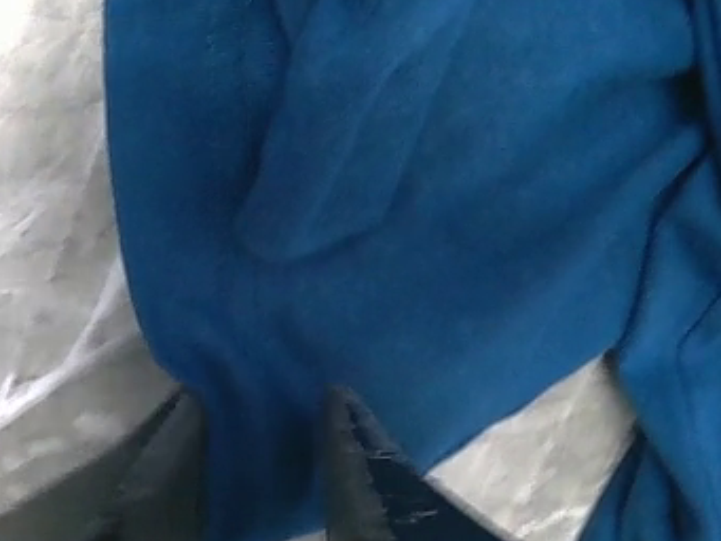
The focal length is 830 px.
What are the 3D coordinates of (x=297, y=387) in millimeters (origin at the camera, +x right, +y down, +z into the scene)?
(-12, 21, 149)

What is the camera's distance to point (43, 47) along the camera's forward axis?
0.129m

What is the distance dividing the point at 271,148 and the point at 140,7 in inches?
1.19

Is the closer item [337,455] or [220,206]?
[337,455]

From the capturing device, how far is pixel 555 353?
16.6cm

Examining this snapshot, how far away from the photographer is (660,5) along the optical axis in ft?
0.520

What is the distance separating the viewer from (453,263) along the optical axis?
15.7 centimetres

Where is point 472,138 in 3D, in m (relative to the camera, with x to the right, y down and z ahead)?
(0.020, -0.024, 0.153)

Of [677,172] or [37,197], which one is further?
[677,172]

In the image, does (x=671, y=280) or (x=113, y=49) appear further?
(x=671, y=280)

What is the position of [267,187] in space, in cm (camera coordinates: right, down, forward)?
(-1.5, -1.4, 13.6)

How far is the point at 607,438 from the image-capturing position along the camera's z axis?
0.629 feet

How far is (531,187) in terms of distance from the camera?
0.159m

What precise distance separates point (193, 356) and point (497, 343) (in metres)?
0.057

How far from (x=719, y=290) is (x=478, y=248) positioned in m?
0.050

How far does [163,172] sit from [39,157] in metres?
0.020

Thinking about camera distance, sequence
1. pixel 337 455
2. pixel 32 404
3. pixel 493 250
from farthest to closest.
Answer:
pixel 493 250
pixel 32 404
pixel 337 455

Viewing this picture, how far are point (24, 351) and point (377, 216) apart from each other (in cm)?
6.5

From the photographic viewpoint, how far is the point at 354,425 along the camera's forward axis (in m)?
0.124

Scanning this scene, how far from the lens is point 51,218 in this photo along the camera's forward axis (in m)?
0.134

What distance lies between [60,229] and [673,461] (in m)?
0.128

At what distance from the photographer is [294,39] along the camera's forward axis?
13.4 centimetres

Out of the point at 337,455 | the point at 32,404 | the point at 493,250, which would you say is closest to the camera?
the point at 337,455
